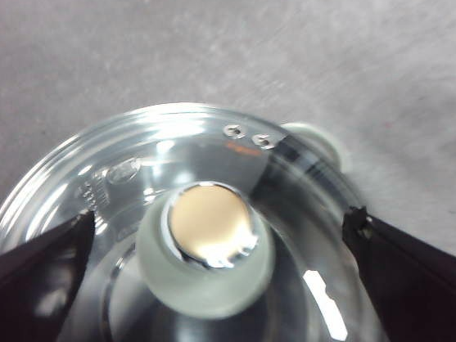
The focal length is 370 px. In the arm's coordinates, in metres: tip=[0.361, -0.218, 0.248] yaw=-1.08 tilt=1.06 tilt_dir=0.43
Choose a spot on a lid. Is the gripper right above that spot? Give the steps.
Lid: at (219, 210)
Where the gripper would land: (211, 273)
Gap right in the image ≈ 0.003 m
Gap up in the image ≈ 0.029 m
Image right, in the arm's axes = (cos(yaw), sin(yaw)) = (cos(-1.08), sin(-1.08)) = (0.471, -0.882)
Image up, in the arm's axes = (-sin(yaw), cos(yaw)) = (0.882, 0.471)
Move = gap right · image right + gap up · image up = 0.003 · (0.471, -0.882) + 0.029 · (0.882, 0.471) = (0.027, 0.011) m
Target = tip + move = (0.361, -0.218) + (0.027, 0.011) = (0.388, -0.207) m
Distance to move = √(0.027² + 0.011²) = 0.029 m
Lined up (within 0.02 m)? 0.029 ≥ 0.02, so no
